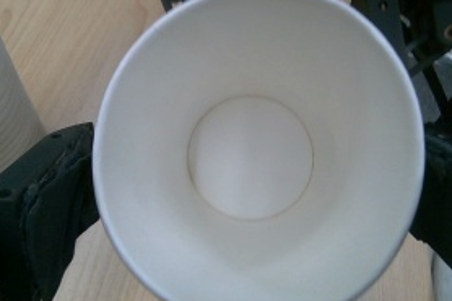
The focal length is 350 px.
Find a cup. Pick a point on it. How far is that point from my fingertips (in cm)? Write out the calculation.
Where the fingertips would meet: pixel (239, 157), depth ~ 11.2 cm
Cup: pixel (259, 142), depth ~ 10.5 cm
Ahead = object depth - fingertip depth = 10.5 - 11.2 = -0.7 cm
Right of the fingertips ~ 0.5 cm
Down from the fingertips ~ -0.5 cm
Distance = sqrt(ahead**2 + right**2 + down**2) = sqrt((-0.7)**2 + 0.5**2 + (-0.5)**2) = 1.0 cm
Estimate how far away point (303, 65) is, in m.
0.09
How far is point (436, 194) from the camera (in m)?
0.08
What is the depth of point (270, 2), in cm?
7.5
